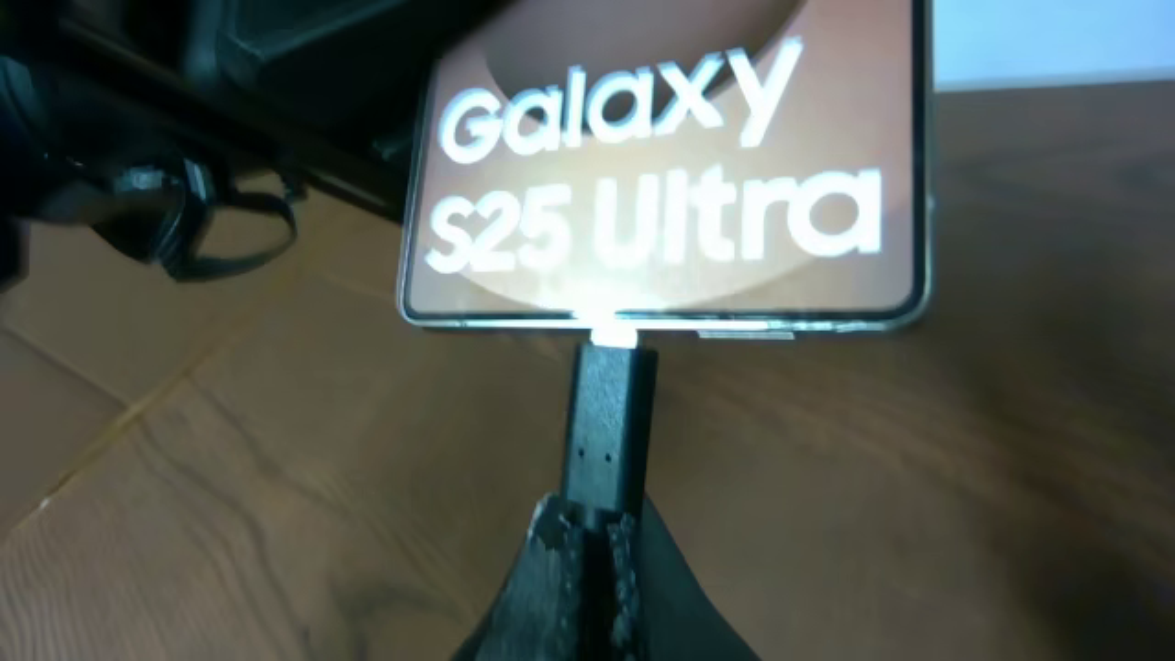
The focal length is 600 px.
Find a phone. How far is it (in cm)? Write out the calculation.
Pixel: (671, 175)
Edge pixels: (414, 166), (926, 166)
Size in the image = 926 - 414 = 512 px
Real size: about 7.5 cm
Distance = focal length * real size / size in the image = 600 * 7.5 / 512 = 8.8 cm
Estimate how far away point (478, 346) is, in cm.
51.2
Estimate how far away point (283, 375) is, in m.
0.619
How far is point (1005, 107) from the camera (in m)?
0.438
